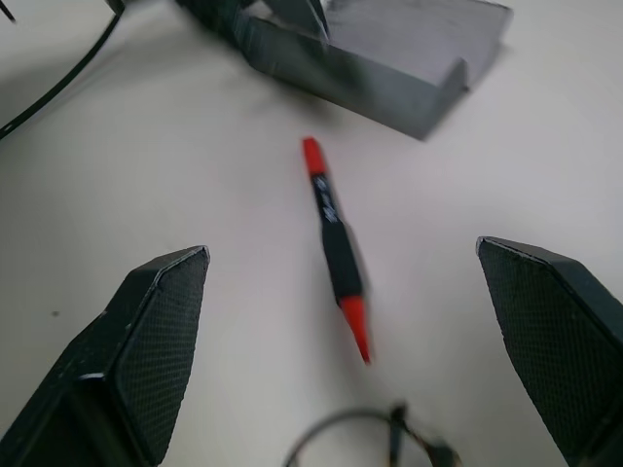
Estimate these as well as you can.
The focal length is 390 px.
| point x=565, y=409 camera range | 7 cm |
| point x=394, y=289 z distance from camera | 18 cm |
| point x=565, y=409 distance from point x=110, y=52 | 38 cm |
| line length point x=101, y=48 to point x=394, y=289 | 32 cm |
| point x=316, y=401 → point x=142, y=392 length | 10 cm |
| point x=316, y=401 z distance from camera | 15 cm |
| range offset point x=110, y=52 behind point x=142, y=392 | 26 cm |
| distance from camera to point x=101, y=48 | 33 cm |
